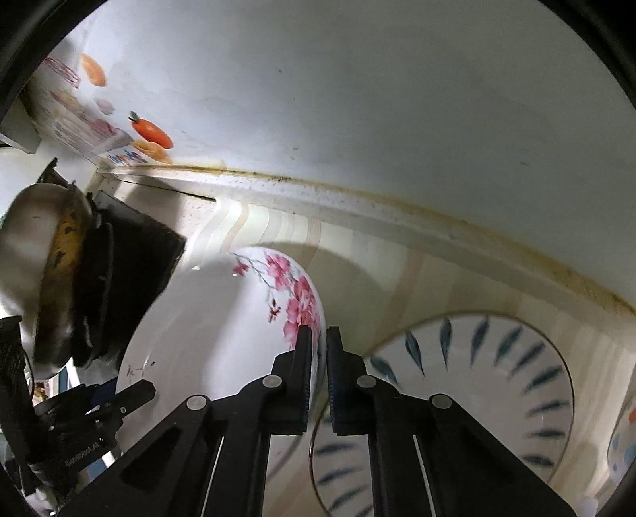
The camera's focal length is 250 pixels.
Could you estimate how far the point at (474, 376) is from the camera in cm?
13.1 cm.
Check: the point at (315, 216) nearer than 9.7 cm to camera? Write 1 for yes and 0 for no.
0
Where in the image can you see the leaf plate? Answer "n/a" if you can't see it.
(496, 377)
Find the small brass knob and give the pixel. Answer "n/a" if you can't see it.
n/a
